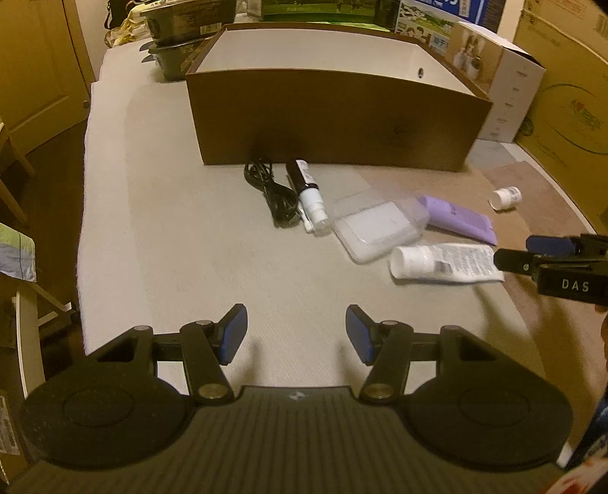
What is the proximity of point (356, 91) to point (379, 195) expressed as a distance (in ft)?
0.380

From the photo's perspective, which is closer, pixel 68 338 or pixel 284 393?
pixel 284 393

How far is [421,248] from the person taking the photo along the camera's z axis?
0.764ft

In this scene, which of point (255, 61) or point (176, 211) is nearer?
point (176, 211)

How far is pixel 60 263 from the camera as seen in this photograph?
75.2 cm

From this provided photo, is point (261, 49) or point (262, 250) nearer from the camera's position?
point (262, 250)

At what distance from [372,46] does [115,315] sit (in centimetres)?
53.6

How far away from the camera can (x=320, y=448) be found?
43 mm

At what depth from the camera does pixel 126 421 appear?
4.4 cm

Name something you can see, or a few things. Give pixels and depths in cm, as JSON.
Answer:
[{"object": "brown box", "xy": [334, 117], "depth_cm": 27.4}]

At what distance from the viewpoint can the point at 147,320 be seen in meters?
0.212

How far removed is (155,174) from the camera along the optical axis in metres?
0.311

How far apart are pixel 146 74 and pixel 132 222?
1.525 ft

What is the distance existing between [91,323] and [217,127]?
23.3 cm

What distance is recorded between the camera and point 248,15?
0.468 metres

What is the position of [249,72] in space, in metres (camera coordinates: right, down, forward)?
(-0.043, -0.155, 0.226)

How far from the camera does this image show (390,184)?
314mm

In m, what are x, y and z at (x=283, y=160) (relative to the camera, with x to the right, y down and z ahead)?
(-0.015, -0.094, 0.319)
